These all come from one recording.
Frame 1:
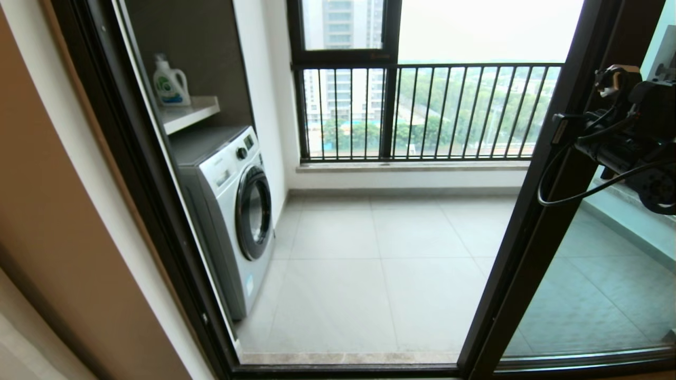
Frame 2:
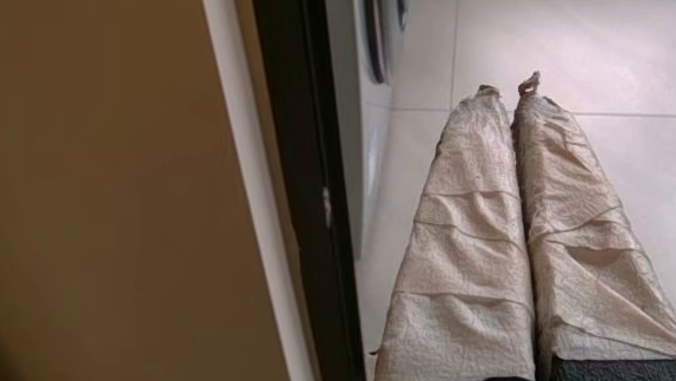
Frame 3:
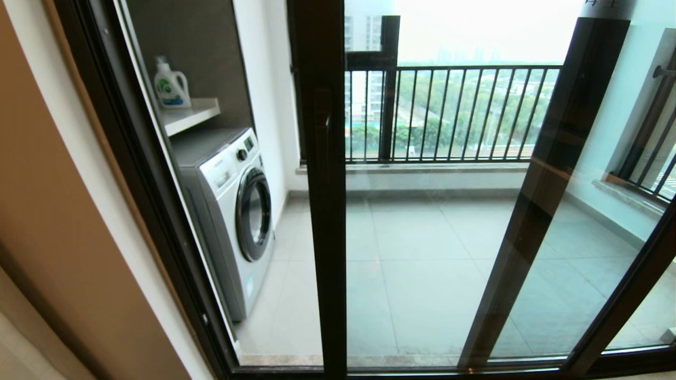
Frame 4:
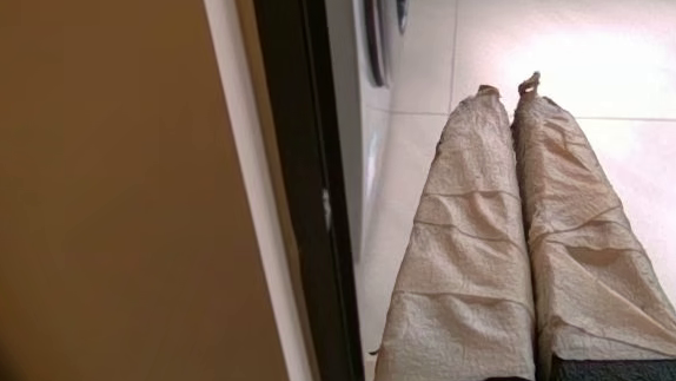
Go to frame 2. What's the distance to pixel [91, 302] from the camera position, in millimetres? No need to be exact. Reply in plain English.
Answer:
The depth of pixel [91, 302] is 754 mm.
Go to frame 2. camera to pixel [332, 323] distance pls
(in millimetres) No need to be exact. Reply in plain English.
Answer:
The distance between the lens and pixel [332, 323] is 865 mm.
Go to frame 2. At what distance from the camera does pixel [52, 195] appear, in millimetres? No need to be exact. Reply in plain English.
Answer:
Along the camera's viewing axis, pixel [52, 195] is 661 mm out.
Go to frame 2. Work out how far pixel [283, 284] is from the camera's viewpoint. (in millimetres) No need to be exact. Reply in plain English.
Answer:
The estimated depth of pixel [283, 284] from the camera is 767 mm.
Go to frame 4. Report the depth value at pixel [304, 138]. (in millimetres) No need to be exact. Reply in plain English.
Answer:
The camera is separated from pixel [304, 138] by 682 mm.
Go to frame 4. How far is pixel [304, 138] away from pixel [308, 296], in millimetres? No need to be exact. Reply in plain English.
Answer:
The distance of pixel [304, 138] from pixel [308, 296] is about 220 mm.
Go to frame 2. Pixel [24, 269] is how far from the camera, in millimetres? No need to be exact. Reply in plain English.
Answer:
Pixel [24, 269] has a depth from the camera of 737 mm.
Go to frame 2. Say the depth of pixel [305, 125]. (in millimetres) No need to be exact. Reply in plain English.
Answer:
From the lens, pixel [305, 125] is about 674 mm away.
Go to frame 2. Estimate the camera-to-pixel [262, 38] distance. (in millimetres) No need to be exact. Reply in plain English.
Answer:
The distance between the lens and pixel [262, 38] is 620 mm.
